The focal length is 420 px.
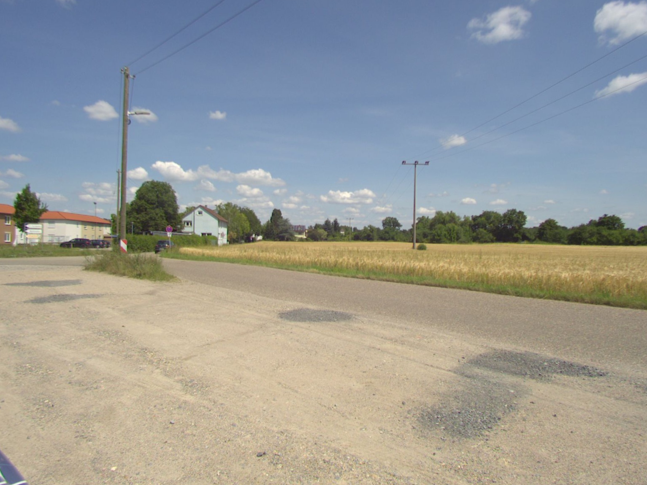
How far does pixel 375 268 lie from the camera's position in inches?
644

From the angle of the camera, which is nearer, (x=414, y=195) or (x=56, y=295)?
(x=56, y=295)

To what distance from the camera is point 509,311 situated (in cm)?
803

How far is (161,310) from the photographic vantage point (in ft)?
28.5

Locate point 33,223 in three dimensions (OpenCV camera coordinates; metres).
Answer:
(-27.35, -1.78, 39.28)

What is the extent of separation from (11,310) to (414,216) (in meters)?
55.7

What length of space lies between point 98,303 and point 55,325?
2164mm

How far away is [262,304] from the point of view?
30.0ft

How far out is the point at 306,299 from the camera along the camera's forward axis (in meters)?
9.82

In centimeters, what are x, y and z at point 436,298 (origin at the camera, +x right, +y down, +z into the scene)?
(261, 125, 977)

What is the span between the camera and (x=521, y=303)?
8.95 m

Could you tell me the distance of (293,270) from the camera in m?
18.2

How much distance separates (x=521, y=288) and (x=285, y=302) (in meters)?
6.76

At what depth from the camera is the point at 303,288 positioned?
11.4m

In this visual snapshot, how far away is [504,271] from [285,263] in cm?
1145

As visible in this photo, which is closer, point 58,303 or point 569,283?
point 58,303

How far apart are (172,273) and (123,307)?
26.2 feet

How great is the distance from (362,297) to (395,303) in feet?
3.88

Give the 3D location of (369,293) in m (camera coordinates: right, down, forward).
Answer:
(1.14, 1.24, 10.48)

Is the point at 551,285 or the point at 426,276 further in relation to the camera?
the point at 426,276

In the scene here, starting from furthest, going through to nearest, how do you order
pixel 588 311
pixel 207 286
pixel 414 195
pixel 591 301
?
pixel 414 195, pixel 207 286, pixel 591 301, pixel 588 311

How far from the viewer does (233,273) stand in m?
16.0

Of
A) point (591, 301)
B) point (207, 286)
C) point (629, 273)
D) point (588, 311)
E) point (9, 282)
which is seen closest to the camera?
point (588, 311)
